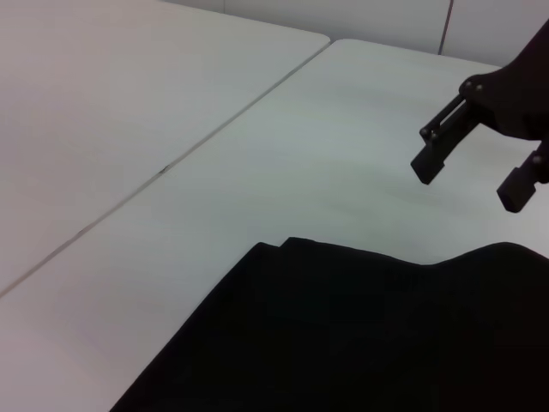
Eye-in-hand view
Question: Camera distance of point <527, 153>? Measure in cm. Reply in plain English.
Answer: In camera coordinates, point <527, 153> has a depth of 55.8 cm.

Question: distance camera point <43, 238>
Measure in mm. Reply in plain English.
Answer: The camera is separated from point <43, 238> by 414 mm.

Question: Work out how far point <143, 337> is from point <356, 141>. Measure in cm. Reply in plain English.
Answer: Going straight from point <143, 337> to point <356, 141> covers 32.6 cm.

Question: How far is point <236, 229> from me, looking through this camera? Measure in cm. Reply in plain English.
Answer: In camera coordinates, point <236, 229> has a depth of 43.4 cm.

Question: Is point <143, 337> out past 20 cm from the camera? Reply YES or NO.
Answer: YES.

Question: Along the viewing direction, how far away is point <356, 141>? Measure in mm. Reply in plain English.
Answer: The camera is separated from point <356, 141> by 566 mm.

